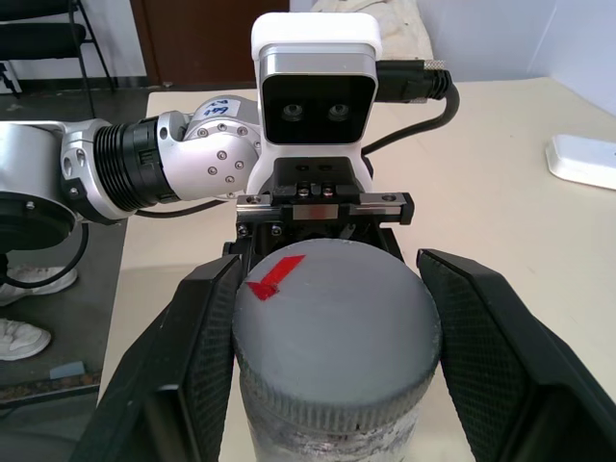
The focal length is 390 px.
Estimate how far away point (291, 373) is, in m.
0.08
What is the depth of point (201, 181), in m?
0.24
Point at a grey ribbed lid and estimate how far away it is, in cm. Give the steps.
Pixel: (337, 351)
Opposite edges: (234, 335), (439, 335)
Span in the image = 439 - 234 = 205 px
Actual span ≈ 4.5 cm
Depth = focal length * actual span / span in the image = 390 * 4.5 / 205 = 8.6 cm
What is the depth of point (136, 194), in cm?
24.5
